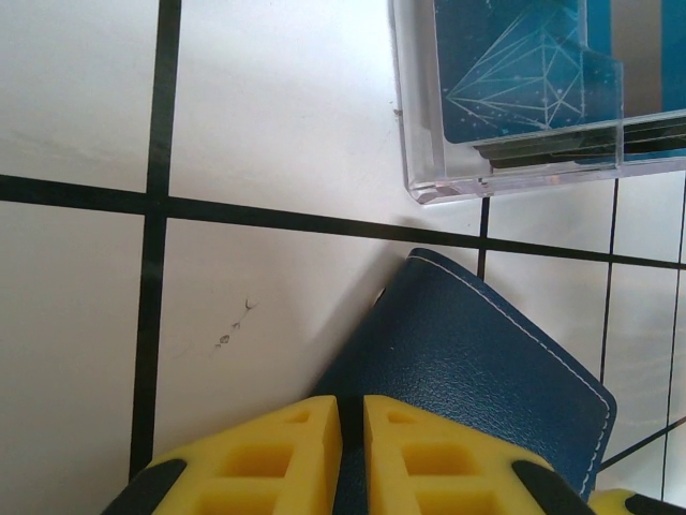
Query: sideways + vertical offset from gripper axis to the card holder at <420, 140>
Result: Right by 2.0 centimetres / up by 5.0 centimetres
Query: sideways + vertical offset from gripper axis to the teal credit card at <515, 64>
Result: Right by 3.9 centimetres / up by 6.9 centimetres
Query: sideways + vertical offset from gripper axis to the white tiles at <280, 118>
Result: Left by 1.5 centimetres / up by 5.9 centimetres
Query: What is the remaining forward travel for the fingers to reach the card holder at <420, 140>?
Result: Around 5.1 centimetres
Query: Is the white tiles at <280, 118> beyond where the jaws end up after a 4 centimetres advance along their pointing direction? Write 1 for yes and 0 for no.
Result: 0
Query: What is the projected distance from the fingertips to the teal credit card at <515, 64> along the approach direction?
Result: Around 4.1 centimetres
